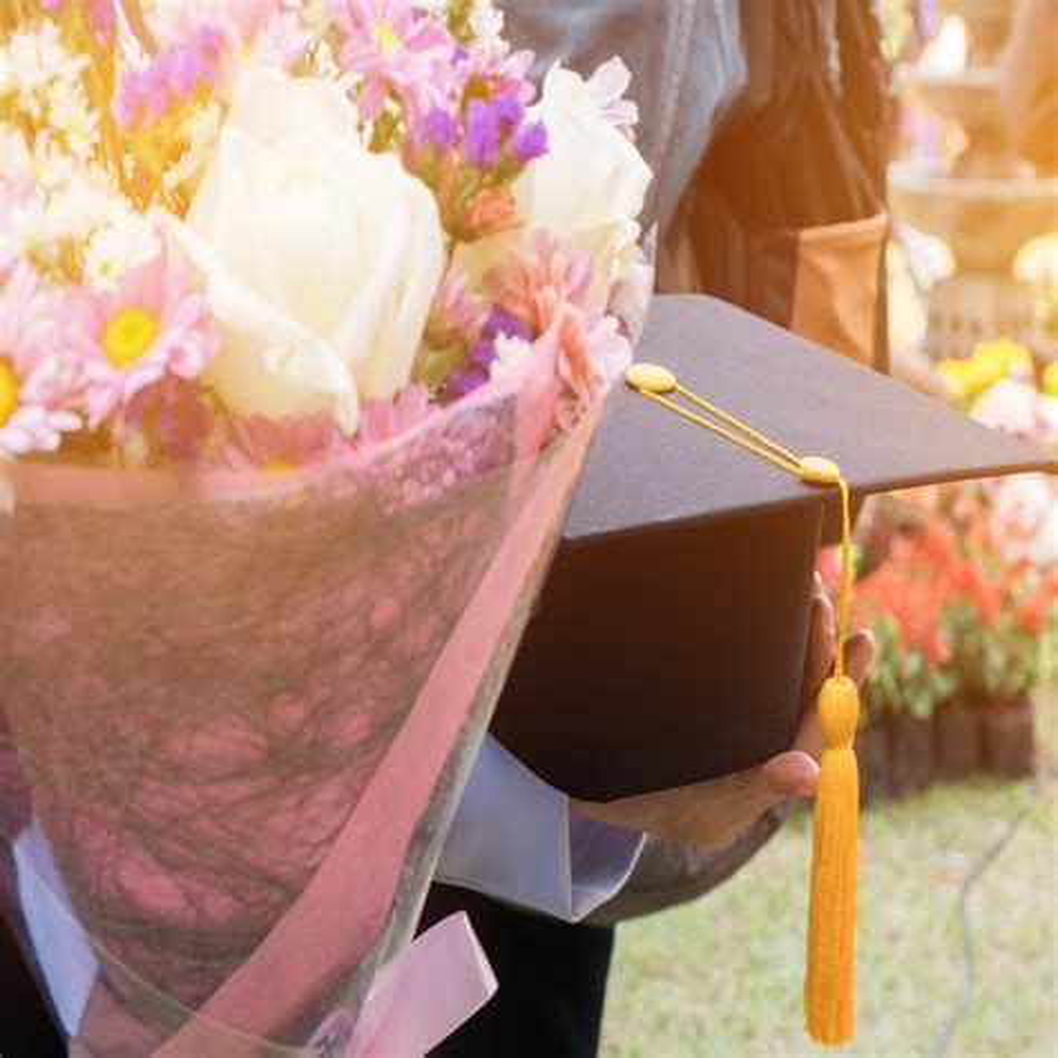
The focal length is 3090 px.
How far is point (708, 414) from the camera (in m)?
1.051
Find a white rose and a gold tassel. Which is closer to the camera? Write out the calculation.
White rose: at (309, 255), depth ≈ 76.5 cm
Gold tassel: at (833, 719), depth ≈ 105.4 cm
Compare the depths: 76.5 < 105.4
Closer: white rose
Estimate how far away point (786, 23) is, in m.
1.345
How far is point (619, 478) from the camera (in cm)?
100.3
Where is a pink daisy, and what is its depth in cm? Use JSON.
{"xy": [139, 335], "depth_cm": 75.6}
